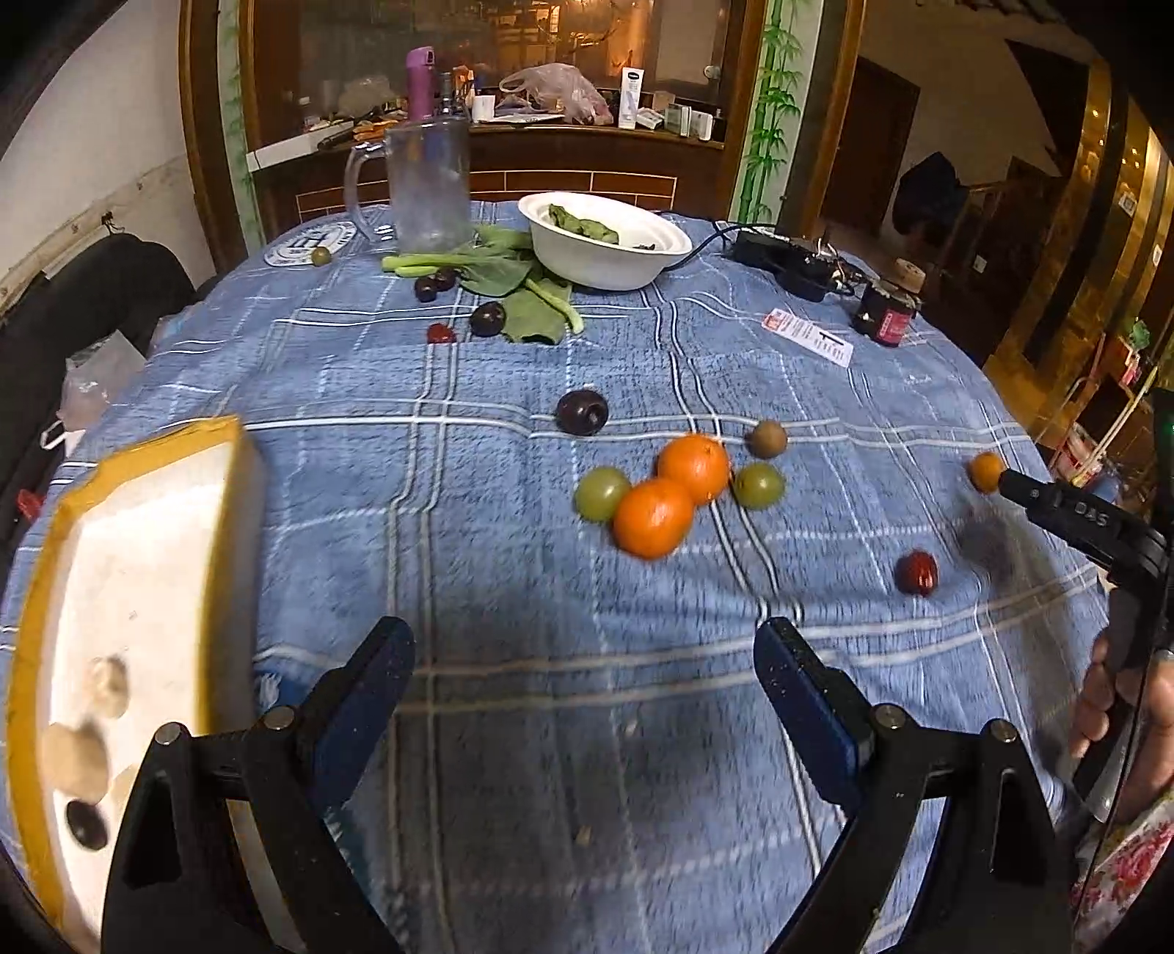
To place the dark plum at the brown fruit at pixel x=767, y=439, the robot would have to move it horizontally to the right in the image.
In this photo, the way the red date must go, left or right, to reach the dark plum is left.
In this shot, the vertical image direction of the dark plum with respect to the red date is up.
